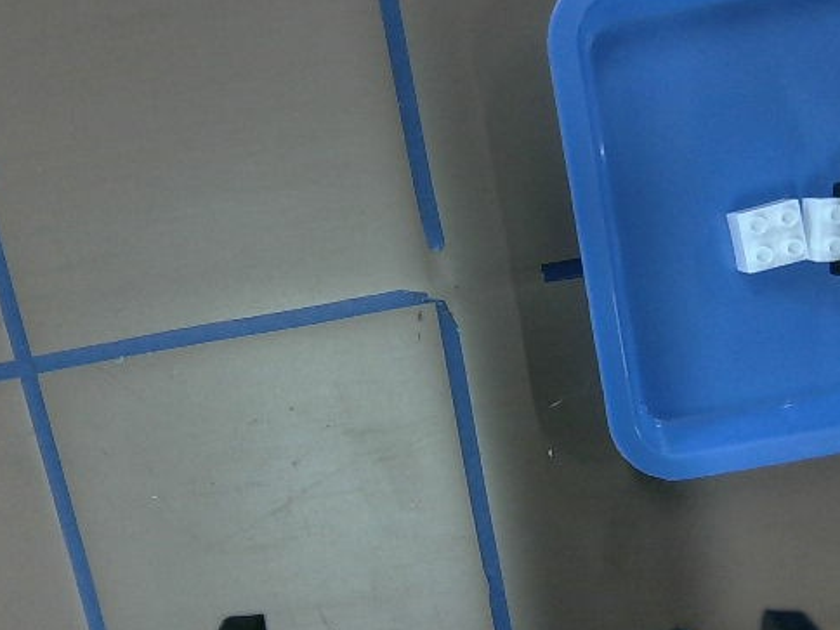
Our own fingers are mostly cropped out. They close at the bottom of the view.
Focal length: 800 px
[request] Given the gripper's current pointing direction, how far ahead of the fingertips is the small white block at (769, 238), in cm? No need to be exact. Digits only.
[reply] 27
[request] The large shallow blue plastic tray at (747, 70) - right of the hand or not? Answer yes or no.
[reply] yes
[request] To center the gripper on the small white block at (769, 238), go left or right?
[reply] right
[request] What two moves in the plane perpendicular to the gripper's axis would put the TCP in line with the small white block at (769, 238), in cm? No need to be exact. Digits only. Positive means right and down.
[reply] [15, -8]
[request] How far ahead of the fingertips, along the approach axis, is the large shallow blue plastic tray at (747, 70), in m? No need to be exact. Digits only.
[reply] 0.28
